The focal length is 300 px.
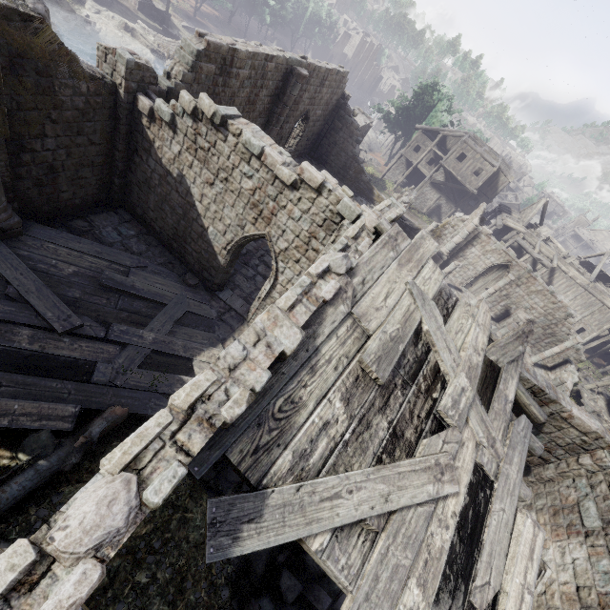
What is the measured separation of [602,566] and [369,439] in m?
7.53

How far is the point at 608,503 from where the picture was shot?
820cm

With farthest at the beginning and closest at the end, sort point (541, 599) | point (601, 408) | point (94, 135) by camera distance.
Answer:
point (601, 408) > point (94, 135) > point (541, 599)

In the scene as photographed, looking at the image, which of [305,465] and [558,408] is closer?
[305,465]

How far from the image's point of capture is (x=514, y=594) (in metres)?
5.56

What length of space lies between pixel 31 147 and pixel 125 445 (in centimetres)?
1083

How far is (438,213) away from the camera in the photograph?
38.0m

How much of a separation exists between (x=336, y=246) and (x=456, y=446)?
4.82m

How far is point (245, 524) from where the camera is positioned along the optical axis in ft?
13.0

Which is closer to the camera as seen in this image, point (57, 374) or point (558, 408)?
point (57, 374)

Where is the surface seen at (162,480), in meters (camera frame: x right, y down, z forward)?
(-1.36, 1.68, 2.91)

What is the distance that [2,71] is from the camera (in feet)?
24.8

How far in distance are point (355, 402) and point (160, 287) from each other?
9.35m

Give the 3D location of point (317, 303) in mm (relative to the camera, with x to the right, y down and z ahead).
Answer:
(239, -27, 5668)

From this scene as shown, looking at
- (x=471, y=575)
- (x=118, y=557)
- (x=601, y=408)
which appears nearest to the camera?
(x=471, y=575)

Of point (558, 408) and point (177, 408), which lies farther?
point (558, 408)

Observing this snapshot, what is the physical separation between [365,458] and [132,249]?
1189 cm

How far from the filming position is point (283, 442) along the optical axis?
4656 millimetres

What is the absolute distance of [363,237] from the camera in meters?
8.01

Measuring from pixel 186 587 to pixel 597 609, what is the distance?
31.6 feet

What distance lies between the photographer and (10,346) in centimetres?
794

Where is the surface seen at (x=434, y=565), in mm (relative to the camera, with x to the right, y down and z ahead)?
(2168, 4377, 5121)

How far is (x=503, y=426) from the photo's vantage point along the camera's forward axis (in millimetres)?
7367
